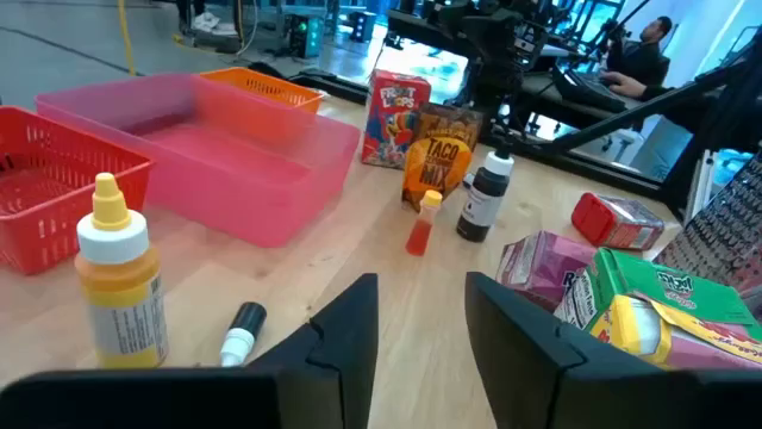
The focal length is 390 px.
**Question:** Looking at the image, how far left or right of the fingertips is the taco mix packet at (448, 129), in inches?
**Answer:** right: 2.3

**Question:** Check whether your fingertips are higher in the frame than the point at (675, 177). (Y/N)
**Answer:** N

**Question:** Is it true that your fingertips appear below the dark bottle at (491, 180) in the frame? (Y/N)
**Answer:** Y

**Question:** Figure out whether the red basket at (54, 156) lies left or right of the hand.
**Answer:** left

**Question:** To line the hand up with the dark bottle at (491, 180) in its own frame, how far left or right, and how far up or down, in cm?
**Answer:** right: 9.6, down: 4.1

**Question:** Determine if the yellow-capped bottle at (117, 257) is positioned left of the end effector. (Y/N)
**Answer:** Y

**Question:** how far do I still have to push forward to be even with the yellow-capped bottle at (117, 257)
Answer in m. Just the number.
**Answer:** 0.060

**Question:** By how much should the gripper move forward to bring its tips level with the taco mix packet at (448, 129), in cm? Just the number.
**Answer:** 32.7

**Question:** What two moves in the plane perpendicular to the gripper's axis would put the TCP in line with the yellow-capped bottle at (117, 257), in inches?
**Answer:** left: 5.2, down: 0.8

